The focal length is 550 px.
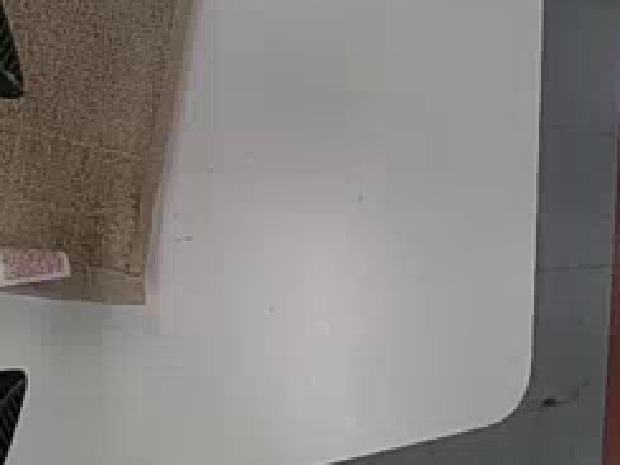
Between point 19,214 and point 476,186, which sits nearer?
point 19,214

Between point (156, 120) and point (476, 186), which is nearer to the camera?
point (156, 120)

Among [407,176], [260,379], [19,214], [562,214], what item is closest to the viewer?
[19,214]

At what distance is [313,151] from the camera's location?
1.035 ft

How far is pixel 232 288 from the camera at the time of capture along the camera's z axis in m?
0.29

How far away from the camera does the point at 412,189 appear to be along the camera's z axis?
35.8cm

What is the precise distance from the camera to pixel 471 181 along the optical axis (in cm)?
38.6

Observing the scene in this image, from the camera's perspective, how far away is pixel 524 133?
41.0 cm

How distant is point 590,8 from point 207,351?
1.93 m

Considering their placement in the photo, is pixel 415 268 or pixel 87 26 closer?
pixel 87 26

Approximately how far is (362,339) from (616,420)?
2.01 m

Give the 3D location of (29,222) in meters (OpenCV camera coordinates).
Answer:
(-0.124, -0.004, 0.230)

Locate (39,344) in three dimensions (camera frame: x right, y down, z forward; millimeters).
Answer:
(-124, 51, 239)

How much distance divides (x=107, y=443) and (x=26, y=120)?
0.517 feet

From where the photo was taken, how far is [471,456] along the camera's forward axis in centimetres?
163.7

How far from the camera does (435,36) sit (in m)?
0.36

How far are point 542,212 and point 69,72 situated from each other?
5.588 feet

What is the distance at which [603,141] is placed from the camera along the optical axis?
73.83 inches

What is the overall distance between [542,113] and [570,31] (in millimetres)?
272

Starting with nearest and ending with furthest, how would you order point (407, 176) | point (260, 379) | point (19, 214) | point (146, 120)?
1. point (19, 214)
2. point (146, 120)
3. point (260, 379)
4. point (407, 176)

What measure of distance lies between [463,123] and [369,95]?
0.260ft

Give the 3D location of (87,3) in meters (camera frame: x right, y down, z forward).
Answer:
(-0.101, -0.105, 0.240)

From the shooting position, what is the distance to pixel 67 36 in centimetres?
23.6
